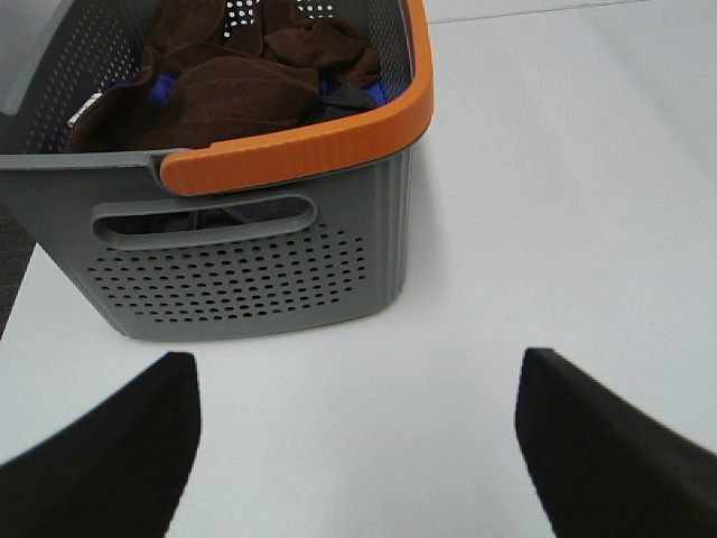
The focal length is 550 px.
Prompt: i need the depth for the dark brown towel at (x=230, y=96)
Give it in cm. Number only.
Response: 40.6

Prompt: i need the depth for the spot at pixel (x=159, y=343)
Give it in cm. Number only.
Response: 41.7

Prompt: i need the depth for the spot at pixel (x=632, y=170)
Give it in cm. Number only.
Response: 50.6

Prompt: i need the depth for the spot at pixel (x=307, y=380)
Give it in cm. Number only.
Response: 39.1

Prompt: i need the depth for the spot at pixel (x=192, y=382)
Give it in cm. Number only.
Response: 11.5

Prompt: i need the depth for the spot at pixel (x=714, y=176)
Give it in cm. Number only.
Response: 49.4

